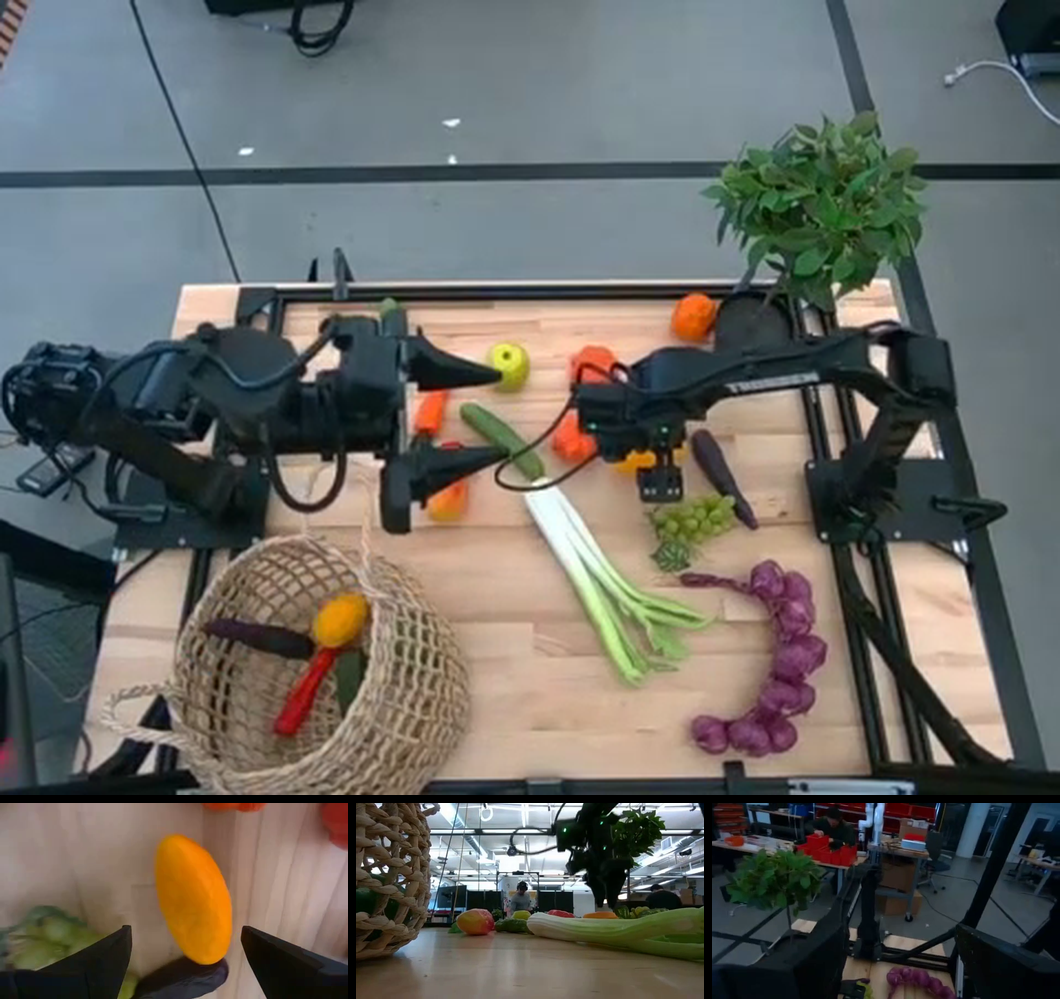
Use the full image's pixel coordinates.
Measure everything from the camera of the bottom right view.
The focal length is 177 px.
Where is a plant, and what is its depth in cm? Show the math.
Pixel: (772, 879)
Endpoints: (762, 909), (789, 850)
Span in pixels = sqrt((789 - 762)^2 + (909 - 850)^2) = 65 px
True span: about 17.0 cm
Distance = focal length * true span / span in pixels = 177 * 17.0 / 65 = 46.3 cm
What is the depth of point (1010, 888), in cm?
449.7
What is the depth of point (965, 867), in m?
5.14
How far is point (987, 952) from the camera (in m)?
0.08
